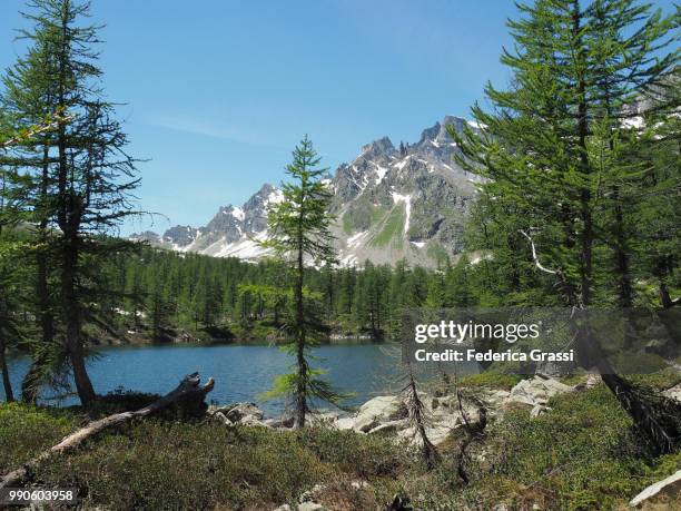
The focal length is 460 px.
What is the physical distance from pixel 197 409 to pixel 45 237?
7653mm

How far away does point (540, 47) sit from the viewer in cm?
1043

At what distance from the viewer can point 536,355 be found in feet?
58.2

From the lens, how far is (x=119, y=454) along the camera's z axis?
9562 mm

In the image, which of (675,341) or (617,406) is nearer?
(617,406)

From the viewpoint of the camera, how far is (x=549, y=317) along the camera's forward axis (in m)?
16.2

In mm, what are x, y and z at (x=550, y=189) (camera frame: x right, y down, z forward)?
(4186, -1310, 9125)

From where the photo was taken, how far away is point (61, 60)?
16.0 meters

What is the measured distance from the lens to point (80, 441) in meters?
10.5

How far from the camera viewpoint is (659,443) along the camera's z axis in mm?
8406

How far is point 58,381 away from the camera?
16.0 metres

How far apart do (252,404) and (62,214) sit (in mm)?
18925

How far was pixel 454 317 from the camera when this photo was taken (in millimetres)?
24625

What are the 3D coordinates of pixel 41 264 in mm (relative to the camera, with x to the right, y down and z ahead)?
(-10731, 320, 16422)

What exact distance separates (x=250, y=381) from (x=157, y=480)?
34.9 m

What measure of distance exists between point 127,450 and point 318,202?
1227 cm

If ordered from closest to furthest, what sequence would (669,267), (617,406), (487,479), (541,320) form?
(487,479) < (617,406) < (541,320) < (669,267)

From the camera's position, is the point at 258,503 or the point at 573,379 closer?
the point at 258,503

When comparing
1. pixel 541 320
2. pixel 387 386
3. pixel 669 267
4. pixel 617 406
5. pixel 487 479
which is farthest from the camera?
pixel 669 267

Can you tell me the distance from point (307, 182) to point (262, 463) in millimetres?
12364

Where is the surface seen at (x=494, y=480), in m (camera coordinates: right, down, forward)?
(2.76, 4.03, 8.20)

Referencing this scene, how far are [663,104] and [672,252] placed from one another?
1569 cm

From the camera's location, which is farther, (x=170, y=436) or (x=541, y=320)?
(x=541, y=320)
